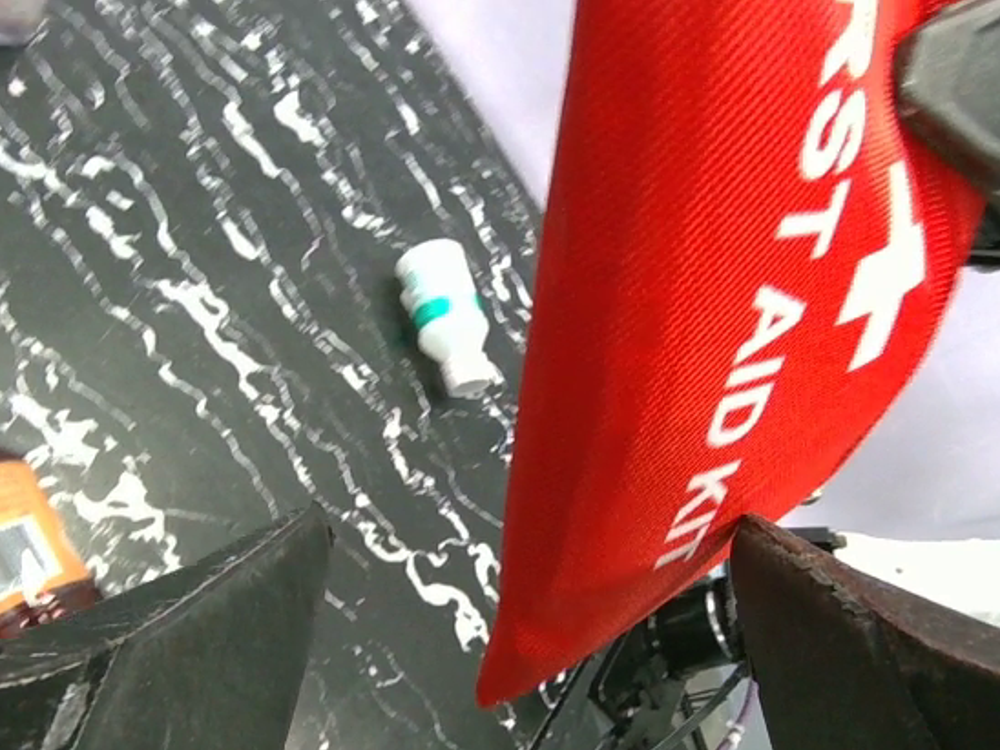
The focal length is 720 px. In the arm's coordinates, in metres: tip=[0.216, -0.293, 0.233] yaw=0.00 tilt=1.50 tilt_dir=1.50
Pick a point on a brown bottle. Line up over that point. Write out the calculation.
Brown bottle: pixel (26, 579)
Spot straight below the gripper: (525, 530)
Offset right in the picture ≈ -0.055 m
Offset up in the picture ≈ 0.024 m, ignoring height (the point only appears below the landing spot because of the viewpoint)
Picture right, in the arm's axes = (cos(yaw), sin(yaw)) = (cos(0.00), sin(0.00)) = (1.000, 0.000)
Picture up, in the arm's axes = (-sin(yaw), cos(yaw)) = (0.000, 1.000)
Move = offset right * picture right + offset up * picture up = -0.055 * (1.000, 0.000) + 0.024 * (0.000, 1.000) = (-0.055, 0.024) m
Goal = tip + move = (0.216, -0.293) + (-0.055, 0.024) = (0.161, -0.269) m
Length of the move = sqrt((-0.055)^2 + 0.024^2) = 0.060 m
Lined up before the move (within 0.02 m)? 0.060 >= 0.02, so no
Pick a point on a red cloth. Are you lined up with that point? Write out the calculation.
Red cloth: pixel (756, 247)
Spot straight below the gripper: (525, 530)
Offset right in the picture ≈ -0.033 m, ignoring height (the point only appears right of the landing spot because of the viewpoint)
Offset up in the picture ≈ 0.001 m
Picture right, in the arm's axes = (cos(yaw), sin(yaw)) = (cos(0.00), sin(0.00)) = (1.000, 0.000)
Picture up, in the arm's axes = (-sin(yaw), cos(yaw)) = (0.000, 1.000)
Move = offset right * picture right + offset up * picture up = -0.033 * (1.000, 0.000) + 0.001 * (0.000, 1.000) = (-0.033, 0.001) m
Goal = tip + move = (0.216, -0.293) + (-0.033, 0.001) = (0.183, -0.292) m
Length of the move = sqrt((-0.033)^2 + 0.001^2) = 0.033 m
Lined up (within 0.02 m)? 0.033 >= 0.02, so no
